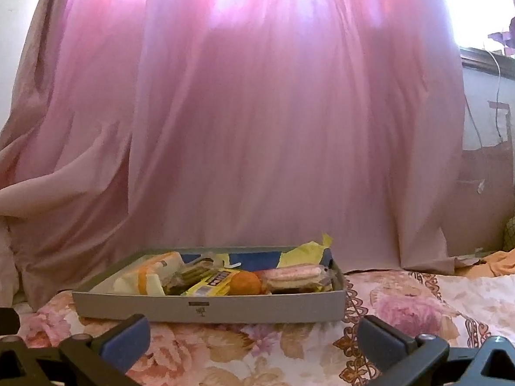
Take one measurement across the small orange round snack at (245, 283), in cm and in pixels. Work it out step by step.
True size ≈ 3.7 cm
Edge pixels: (229, 283), (261, 283)
Apparent size = 261 − 229 = 32 px
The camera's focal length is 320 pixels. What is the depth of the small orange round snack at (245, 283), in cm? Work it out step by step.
Distance = focal length × true size ÷ apparent size = 320 × 3.7 ÷ 32 = 37.0 cm
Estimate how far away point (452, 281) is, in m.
0.501
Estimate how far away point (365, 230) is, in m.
0.696
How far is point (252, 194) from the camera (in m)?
0.615
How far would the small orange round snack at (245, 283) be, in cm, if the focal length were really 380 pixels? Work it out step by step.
Distance = focal length × true size ÷ apparent size = 380 × 3.7 ÷ 32 = 43.9 cm
